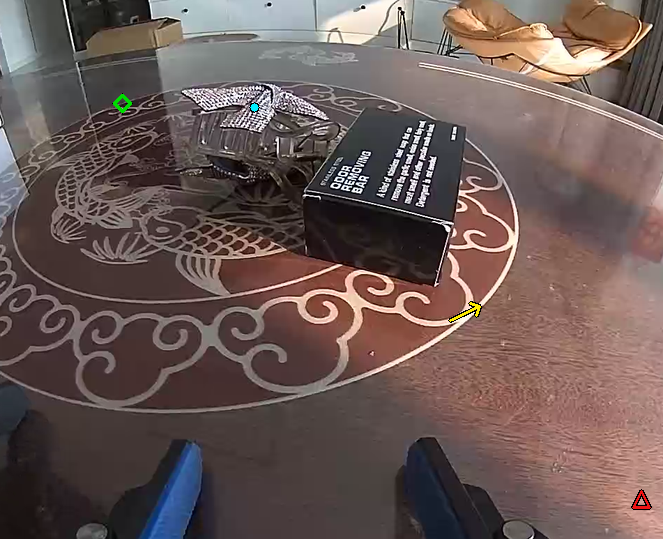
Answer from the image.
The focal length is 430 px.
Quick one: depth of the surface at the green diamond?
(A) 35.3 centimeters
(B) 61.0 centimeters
A
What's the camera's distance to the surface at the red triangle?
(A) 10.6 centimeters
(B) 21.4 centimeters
A
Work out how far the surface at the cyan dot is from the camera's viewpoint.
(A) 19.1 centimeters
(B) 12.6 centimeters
A
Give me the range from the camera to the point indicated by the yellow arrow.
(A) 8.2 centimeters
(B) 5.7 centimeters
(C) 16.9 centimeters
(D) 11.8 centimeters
C
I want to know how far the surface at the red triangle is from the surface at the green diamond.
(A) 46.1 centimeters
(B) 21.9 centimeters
A
